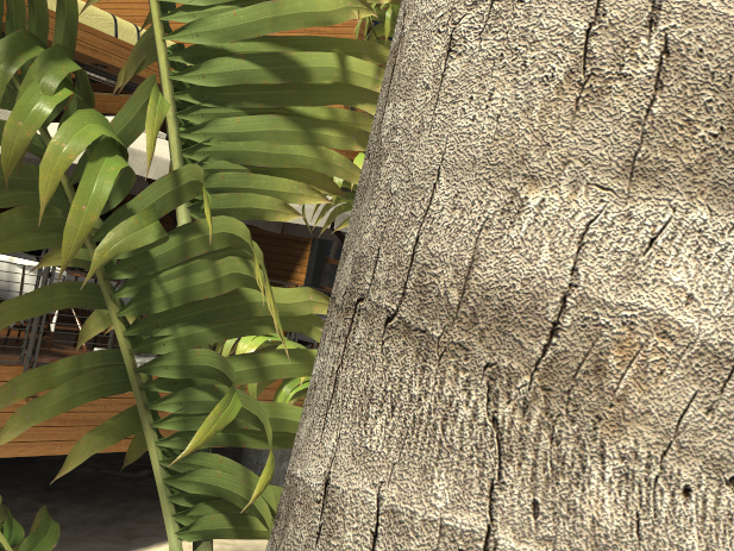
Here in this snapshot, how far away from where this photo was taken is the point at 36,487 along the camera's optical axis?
11845mm

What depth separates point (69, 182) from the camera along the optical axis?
1951 mm

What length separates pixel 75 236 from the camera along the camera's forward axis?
5.41ft

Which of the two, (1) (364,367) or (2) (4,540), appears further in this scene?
(2) (4,540)

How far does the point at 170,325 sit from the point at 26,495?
9924mm

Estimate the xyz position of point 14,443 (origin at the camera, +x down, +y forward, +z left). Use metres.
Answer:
(1.29, 8.30, 2.73)

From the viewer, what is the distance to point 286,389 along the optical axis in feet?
13.7

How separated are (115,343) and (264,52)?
1014 cm

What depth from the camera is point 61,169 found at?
63.4 inches

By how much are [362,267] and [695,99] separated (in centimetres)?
22

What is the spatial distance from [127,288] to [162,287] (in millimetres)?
71

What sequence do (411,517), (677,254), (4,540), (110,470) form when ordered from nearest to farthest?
(677,254)
(411,517)
(4,540)
(110,470)

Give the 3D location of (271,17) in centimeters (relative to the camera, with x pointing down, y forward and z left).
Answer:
(-50, 201, 18)

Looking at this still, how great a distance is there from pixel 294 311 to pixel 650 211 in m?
1.40

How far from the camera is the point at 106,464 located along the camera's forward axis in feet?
45.3

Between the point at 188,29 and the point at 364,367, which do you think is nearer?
the point at 364,367

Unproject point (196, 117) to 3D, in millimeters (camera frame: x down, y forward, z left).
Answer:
(-316, 2090, 339)

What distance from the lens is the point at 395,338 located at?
605 mm

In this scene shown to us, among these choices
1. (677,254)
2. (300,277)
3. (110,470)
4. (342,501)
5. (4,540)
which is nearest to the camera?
(677,254)

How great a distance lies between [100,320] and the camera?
2.40 meters

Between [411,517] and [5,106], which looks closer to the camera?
[411,517]

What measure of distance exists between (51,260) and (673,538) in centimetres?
208

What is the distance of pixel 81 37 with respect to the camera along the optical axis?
10981mm
